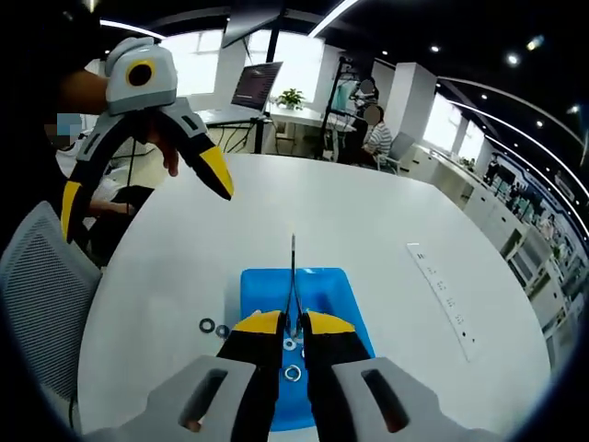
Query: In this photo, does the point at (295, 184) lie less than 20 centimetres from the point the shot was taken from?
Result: no
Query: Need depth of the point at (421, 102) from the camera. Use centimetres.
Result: 285.2 centimetres
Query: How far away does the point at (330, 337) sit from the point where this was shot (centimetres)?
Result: 7.7 centimetres
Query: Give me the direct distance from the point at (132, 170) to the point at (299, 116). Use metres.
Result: 2.306 metres
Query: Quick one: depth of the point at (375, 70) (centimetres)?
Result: 311.5 centimetres
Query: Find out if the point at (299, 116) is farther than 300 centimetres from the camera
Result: no
